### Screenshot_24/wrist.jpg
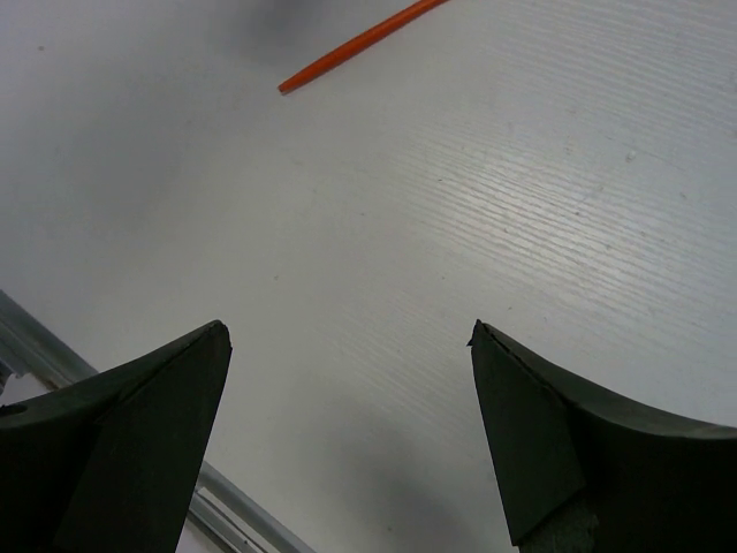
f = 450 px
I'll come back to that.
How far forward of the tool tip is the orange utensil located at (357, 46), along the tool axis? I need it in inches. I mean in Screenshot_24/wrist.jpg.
8.8
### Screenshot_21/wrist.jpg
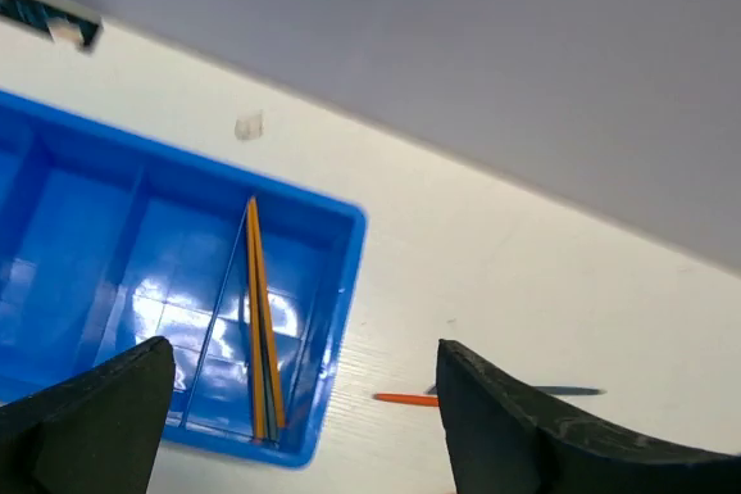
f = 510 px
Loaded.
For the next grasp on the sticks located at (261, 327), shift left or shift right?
left
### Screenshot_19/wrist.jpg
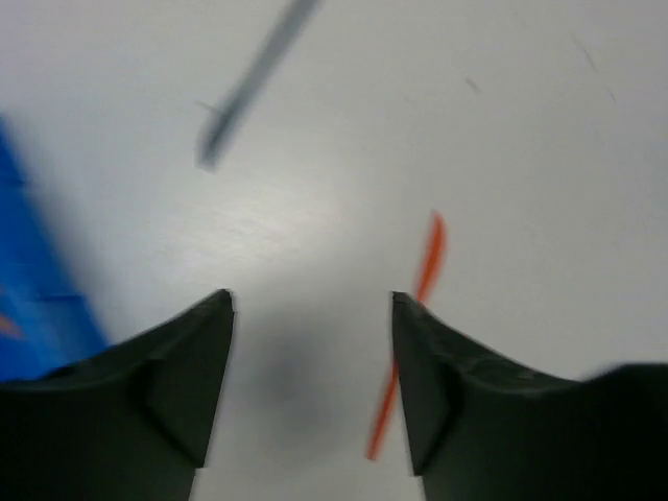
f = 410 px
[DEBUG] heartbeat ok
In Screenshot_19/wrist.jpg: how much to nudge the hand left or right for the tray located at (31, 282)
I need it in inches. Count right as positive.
-6.1
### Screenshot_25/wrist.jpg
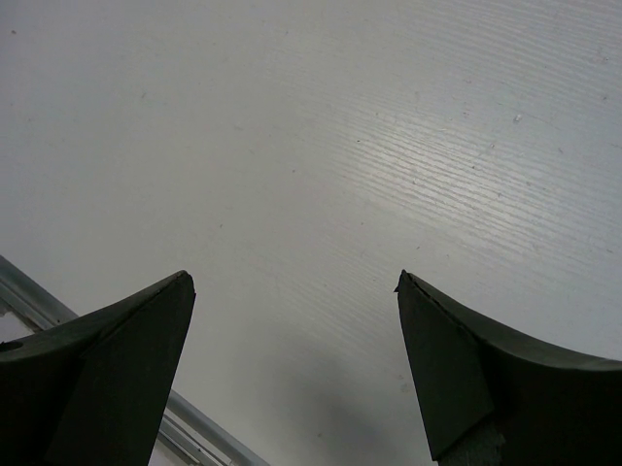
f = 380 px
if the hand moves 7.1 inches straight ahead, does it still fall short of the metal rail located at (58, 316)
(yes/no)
no
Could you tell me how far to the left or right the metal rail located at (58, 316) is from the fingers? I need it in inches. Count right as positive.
-8.9
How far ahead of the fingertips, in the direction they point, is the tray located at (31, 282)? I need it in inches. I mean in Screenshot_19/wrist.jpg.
1.8
